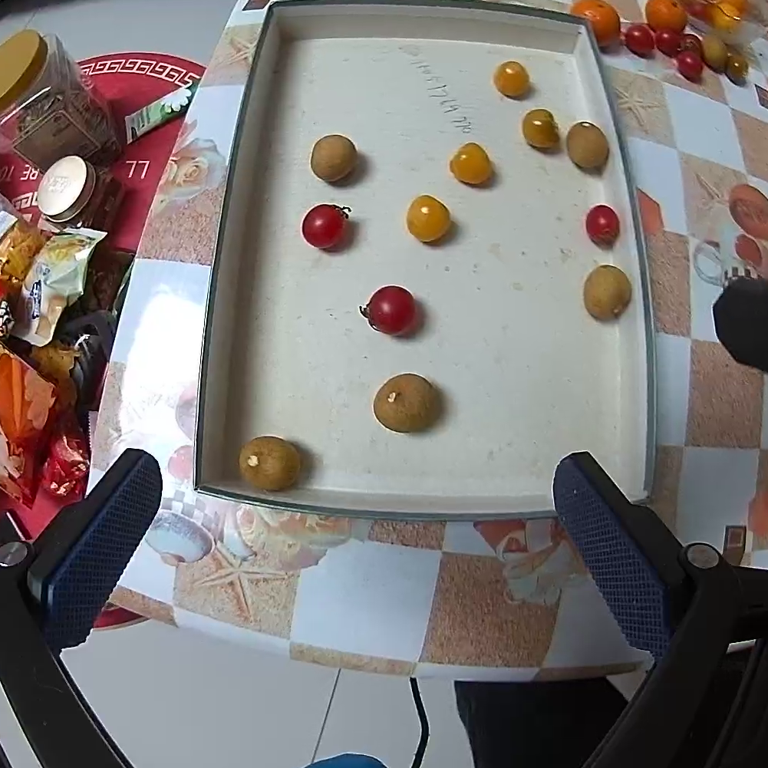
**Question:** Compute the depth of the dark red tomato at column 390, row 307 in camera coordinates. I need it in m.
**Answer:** 0.216

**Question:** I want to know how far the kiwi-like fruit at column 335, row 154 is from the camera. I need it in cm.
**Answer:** 23.5

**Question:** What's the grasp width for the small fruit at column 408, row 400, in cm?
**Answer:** 3.0

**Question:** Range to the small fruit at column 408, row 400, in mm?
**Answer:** 202

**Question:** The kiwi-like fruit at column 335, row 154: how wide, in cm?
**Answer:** 2.4

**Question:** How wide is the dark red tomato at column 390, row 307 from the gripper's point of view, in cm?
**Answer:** 2.3

